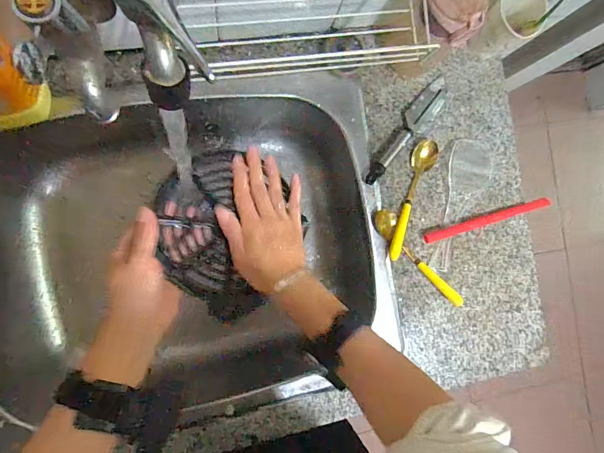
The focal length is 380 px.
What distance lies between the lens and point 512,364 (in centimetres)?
54.6

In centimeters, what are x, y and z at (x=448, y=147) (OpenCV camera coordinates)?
(21.3, -11.5, 54.0)

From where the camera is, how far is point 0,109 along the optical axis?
416mm

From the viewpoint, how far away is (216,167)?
41.6cm

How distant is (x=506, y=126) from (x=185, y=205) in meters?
0.472

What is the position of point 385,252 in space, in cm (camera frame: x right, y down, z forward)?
(11.7, 3.7, 52.0)

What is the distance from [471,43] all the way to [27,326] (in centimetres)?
76.8

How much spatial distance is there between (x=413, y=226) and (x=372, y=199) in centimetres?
7.2

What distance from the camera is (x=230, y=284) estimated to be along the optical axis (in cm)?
42.1

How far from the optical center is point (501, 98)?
0.546 meters

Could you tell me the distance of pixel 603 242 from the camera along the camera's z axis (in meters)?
1.033

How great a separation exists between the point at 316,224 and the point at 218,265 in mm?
266

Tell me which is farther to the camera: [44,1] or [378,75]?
[378,75]

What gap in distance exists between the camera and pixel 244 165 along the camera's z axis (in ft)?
1.392

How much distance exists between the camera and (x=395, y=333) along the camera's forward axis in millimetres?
525

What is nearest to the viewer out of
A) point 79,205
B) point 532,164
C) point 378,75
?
point 378,75

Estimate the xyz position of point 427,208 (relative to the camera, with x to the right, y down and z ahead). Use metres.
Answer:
(0.180, -0.025, 0.534)

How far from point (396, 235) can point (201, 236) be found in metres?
0.264

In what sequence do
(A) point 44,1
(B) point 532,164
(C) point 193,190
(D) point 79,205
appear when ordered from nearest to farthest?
(A) point 44,1
(C) point 193,190
(D) point 79,205
(B) point 532,164

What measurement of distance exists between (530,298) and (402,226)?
232 millimetres

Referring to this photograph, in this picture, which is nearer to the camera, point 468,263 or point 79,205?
point 468,263

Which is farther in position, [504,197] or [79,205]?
[79,205]

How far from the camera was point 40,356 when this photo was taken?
56.5 centimetres
